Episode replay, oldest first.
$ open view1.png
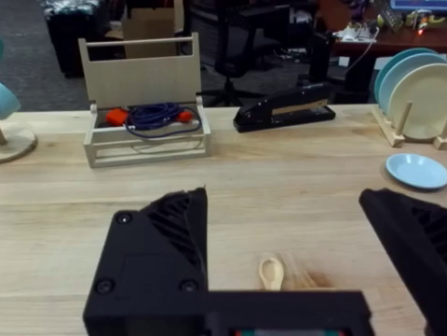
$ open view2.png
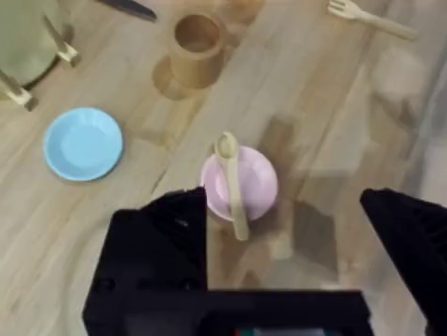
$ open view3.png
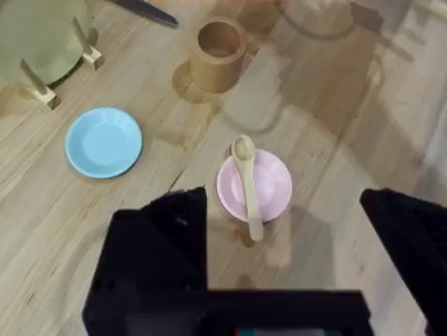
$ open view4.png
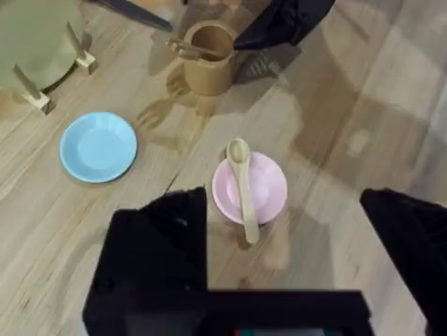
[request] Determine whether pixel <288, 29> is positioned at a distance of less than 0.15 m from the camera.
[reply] No
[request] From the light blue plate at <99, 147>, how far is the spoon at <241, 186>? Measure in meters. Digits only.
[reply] 0.16
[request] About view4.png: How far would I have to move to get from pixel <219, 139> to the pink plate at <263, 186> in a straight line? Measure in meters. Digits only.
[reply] 0.07
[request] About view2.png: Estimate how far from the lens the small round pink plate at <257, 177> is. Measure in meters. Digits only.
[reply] 0.35
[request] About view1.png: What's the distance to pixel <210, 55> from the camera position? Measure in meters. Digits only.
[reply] 2.05
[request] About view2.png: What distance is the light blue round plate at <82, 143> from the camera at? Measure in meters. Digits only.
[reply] 0.35
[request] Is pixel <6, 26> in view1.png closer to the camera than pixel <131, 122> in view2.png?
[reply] No
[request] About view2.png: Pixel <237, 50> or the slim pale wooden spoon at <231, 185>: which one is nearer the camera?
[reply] slim pale wooden spoon at <231, 185>
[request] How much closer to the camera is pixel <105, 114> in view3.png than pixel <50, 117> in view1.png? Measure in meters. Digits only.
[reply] 0.26
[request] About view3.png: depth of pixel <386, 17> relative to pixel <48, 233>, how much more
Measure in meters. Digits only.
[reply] 0.12
